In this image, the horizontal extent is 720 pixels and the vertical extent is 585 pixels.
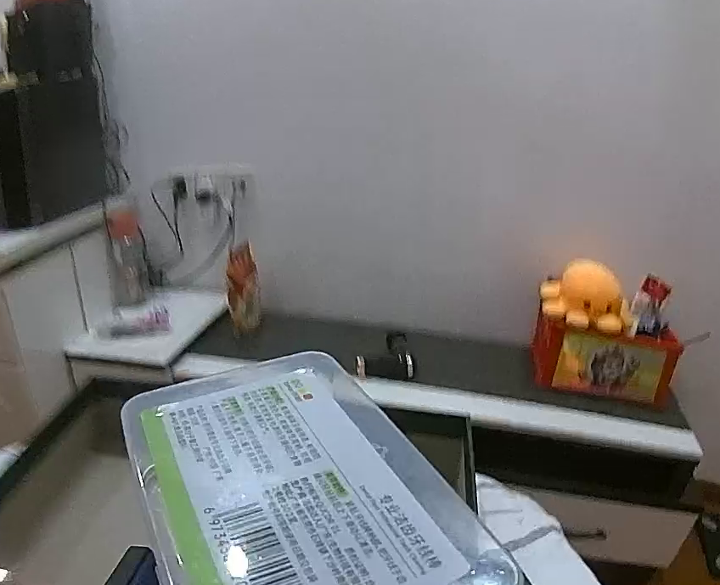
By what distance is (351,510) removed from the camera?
0.092 meters

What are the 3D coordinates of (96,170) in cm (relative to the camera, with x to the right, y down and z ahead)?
(-68.0, -36.2, 125.4)

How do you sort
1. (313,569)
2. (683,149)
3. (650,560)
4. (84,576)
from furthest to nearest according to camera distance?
(683,149) → (650,560) → (84,576) → (313,569)

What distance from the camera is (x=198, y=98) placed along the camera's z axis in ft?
4.117

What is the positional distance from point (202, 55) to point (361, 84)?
1.345 ft

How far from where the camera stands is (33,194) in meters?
1.053

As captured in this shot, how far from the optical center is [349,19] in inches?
44.53

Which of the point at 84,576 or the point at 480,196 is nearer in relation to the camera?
the point at 84,576

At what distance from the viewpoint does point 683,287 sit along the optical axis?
1.171 metres

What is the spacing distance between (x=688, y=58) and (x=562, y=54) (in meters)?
0.325

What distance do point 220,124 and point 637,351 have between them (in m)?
1.119

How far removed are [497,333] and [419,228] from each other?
1.079ft

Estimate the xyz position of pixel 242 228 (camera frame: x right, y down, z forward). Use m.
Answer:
(-0.302, -0.174, 1.349)

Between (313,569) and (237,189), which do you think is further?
(237,189)

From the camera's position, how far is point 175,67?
1233mm

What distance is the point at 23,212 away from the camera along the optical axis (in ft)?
3.511

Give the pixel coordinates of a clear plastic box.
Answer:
(316, 546)

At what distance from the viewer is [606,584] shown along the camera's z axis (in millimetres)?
1008
